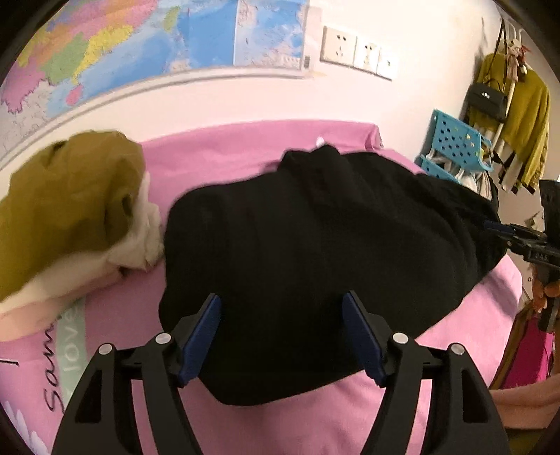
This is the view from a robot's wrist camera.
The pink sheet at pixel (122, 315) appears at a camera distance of 14.3cm.
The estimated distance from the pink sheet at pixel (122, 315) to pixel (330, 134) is 50.9cm.
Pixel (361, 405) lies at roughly 11.8cm from the camera.
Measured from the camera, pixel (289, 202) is 20.2cm away.
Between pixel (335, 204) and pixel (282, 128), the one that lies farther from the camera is pixel (282, 128).
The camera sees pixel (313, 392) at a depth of 12.7cm.
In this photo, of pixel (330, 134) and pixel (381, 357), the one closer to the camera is pixel (381, 357).
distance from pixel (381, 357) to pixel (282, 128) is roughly 42.3cm
